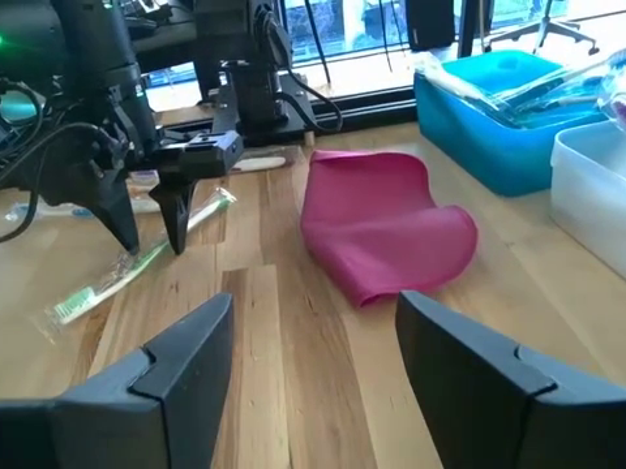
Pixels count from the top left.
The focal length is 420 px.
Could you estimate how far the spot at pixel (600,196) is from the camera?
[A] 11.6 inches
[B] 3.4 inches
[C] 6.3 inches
A

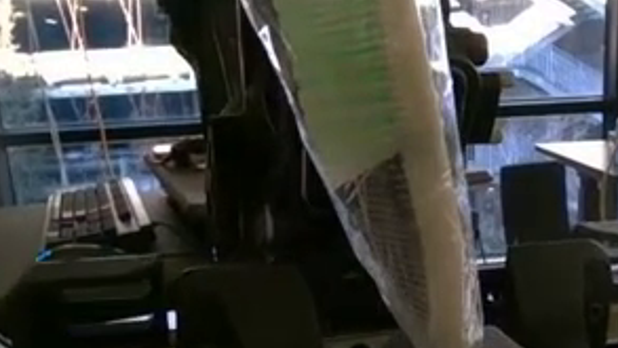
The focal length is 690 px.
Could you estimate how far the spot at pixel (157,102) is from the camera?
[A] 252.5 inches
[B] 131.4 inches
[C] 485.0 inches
B

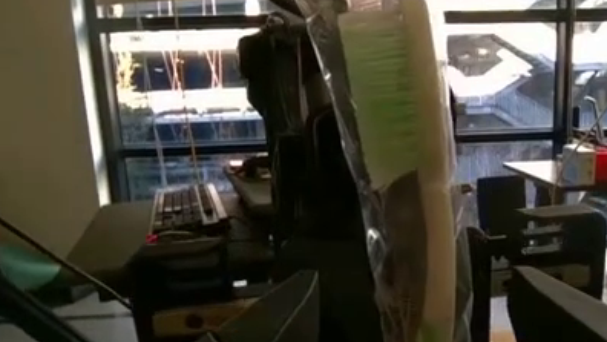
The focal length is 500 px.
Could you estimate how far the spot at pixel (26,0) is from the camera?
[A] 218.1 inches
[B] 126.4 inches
B

